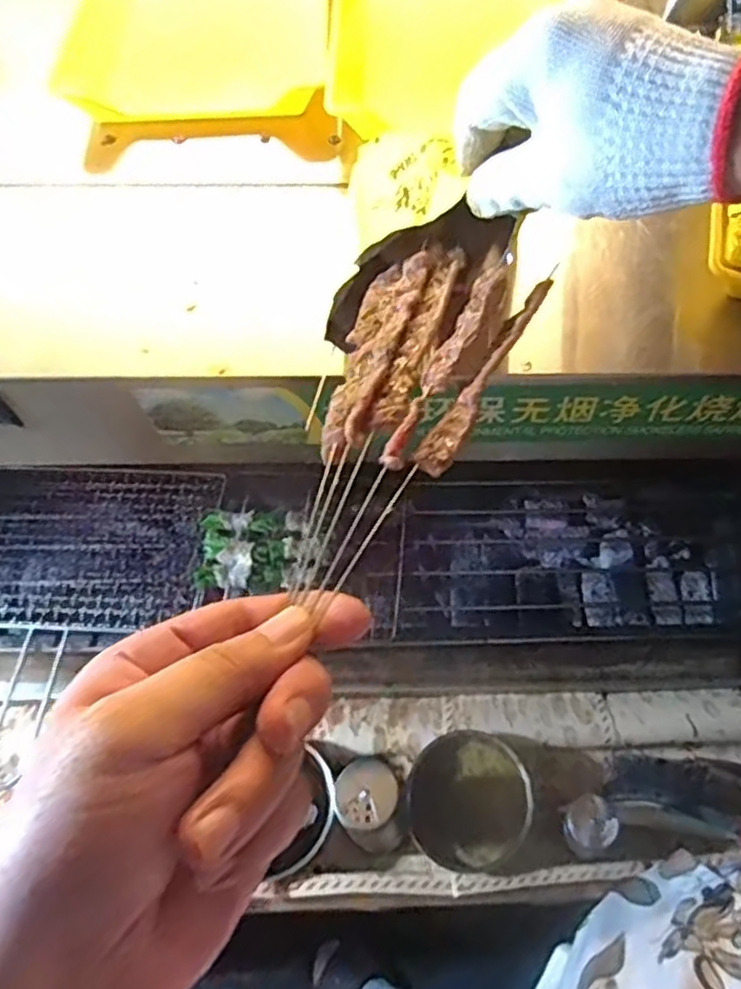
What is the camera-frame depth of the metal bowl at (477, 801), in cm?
76.2
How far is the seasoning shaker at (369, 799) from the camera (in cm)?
69.5
